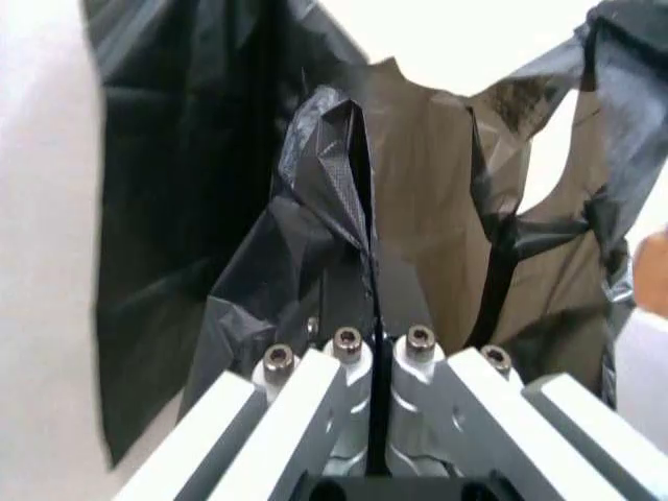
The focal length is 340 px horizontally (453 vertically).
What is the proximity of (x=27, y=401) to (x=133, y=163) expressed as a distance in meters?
0.227

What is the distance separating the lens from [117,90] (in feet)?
0.738

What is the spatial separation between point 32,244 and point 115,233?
0.107 m

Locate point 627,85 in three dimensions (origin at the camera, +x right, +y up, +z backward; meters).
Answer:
(0.152, 0.065, -0.173)

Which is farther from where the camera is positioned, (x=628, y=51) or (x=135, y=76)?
(x=135, y=76)

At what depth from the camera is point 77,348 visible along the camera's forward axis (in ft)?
1.089

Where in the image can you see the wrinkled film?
[346,158]

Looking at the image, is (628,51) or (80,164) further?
(80,164)

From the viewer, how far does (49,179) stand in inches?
11.07

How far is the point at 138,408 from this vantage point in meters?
0.298

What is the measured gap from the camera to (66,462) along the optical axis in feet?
1.176

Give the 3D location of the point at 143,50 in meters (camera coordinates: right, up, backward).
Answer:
(-0.131, 0.106, -0.232)

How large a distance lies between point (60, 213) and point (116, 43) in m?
0.137

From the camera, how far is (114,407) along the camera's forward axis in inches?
10.98

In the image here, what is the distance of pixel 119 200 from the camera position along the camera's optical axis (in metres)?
0.242

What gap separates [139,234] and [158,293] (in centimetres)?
4.4

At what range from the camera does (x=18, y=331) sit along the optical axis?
301 millimetres

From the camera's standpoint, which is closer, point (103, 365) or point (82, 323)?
point (103, 365)
